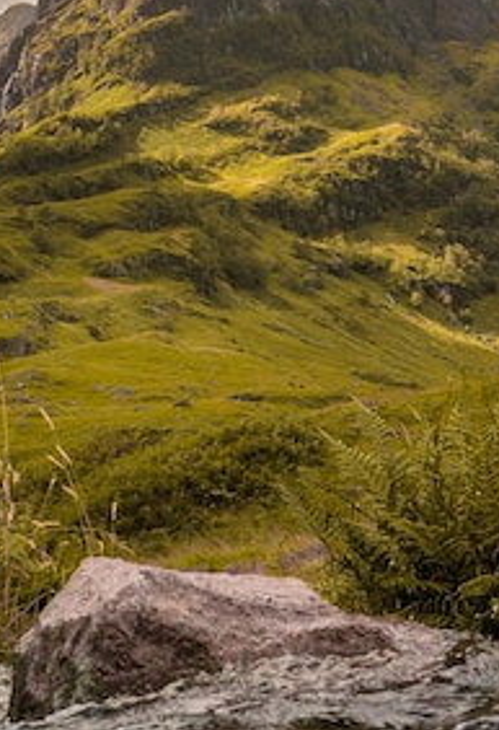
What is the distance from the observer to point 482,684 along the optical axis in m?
5.72

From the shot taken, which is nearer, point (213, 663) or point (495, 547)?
point (213, 663)

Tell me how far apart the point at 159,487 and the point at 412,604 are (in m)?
13.5

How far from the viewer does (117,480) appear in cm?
2345

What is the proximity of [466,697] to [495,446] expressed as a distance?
4.48 metres

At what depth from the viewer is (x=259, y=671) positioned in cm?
675

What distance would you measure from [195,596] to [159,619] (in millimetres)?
593

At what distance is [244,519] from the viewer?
68.4 ft

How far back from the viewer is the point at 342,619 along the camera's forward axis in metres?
7.55

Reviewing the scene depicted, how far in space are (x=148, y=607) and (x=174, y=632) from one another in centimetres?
24

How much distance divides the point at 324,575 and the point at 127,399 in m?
65.5

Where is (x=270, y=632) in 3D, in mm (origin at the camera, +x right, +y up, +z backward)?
(155, -1874, -7336)

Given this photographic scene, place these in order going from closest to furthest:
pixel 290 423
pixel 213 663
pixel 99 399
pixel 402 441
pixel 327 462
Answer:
pixel 213 663 < pixel 402 441 < pixel 327 462 < pixel 290 423 < pixel 99 399

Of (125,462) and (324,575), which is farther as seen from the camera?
(125,462)

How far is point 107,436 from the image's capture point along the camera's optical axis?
29.2 meters

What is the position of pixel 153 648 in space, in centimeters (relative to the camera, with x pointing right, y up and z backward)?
(-61, -184, -690)

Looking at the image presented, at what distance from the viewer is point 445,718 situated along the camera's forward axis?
5.07 m

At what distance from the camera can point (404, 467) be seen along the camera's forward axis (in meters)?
9.55

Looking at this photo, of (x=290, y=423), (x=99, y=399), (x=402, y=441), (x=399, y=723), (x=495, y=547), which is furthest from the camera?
(x=99, y=399)

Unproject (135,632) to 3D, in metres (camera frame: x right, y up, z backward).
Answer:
(-0.72, -1.74, -6.92)

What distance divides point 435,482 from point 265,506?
39.2 ft

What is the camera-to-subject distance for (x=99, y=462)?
26471mm

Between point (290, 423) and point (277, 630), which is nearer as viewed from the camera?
point (277, 630)
